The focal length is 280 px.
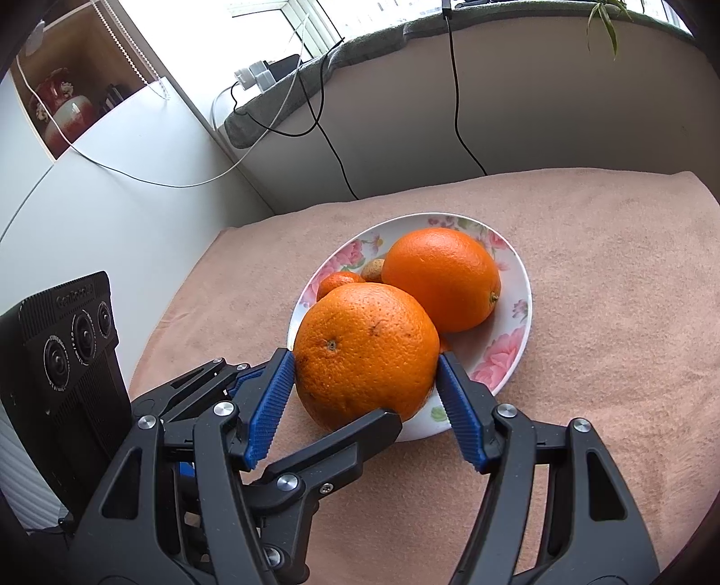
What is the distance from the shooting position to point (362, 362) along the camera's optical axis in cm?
10.1

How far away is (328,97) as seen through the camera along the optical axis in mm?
367

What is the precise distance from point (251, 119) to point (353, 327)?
0.519 m

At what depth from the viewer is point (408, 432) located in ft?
0.429

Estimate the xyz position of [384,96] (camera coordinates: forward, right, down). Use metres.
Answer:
(0.341, 0.032, -0.279)

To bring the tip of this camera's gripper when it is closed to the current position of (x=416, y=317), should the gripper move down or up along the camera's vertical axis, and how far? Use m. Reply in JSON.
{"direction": "up", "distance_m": 0.023}

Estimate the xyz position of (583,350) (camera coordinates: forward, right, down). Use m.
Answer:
(0.128, 0.138, 0.041)

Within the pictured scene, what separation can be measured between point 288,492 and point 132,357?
504 millimetres

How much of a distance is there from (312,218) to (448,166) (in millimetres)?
233

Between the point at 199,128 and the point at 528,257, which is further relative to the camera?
the point at 199,128

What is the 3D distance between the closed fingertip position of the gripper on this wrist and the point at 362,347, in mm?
29

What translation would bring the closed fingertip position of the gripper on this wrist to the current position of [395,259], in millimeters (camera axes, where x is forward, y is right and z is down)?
(34, 18, -51)

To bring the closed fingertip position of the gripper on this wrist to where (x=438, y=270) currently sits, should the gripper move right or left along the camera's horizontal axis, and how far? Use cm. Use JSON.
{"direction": "right", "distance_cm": 3.9}

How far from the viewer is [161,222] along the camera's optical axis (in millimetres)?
422

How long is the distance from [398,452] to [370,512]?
0.147ft

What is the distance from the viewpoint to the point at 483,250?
0.149 metres

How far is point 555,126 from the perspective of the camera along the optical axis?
0.912 feet

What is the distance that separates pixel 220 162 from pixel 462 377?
646mm

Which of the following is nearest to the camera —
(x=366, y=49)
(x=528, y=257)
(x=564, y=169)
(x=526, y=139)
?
(x=528, y=257)

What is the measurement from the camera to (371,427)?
0.089 metres

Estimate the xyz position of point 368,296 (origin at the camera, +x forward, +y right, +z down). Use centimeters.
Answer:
(11.5, 0.2, 0.5)

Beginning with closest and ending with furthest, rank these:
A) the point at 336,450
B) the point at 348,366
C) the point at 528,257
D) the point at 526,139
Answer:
the point at 336,450 < the point at 348,366 < the point at 528,257 < the point at 526,139

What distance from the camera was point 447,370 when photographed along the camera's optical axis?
102mm

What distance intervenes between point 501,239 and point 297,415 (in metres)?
0.200

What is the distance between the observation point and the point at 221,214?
1.779 feet

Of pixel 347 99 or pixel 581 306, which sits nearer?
pixel 581 306

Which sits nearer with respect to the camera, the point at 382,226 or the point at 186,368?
the point at 382,226
